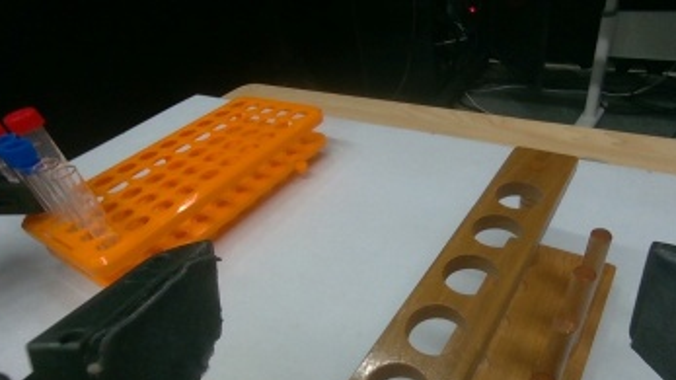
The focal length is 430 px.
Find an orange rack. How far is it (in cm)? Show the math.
Pixel: (174, 193)
Opposite edges: (63, 258), (321, 112)
Size in the image = sqrt((321 - 63)**2 + (258 - 112)**2) = 296 px
True size ~ 24.0 cm
Depth = focal length * true size / size in the image = 430 * 24.0 / 296 = 34.9 cm
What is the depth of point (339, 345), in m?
0.26
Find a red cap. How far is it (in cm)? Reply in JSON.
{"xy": [24, 119], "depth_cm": 29.6}
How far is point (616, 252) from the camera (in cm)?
28.4
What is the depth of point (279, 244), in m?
0.34
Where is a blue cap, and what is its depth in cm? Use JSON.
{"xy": [10, 147], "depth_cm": 26.7}
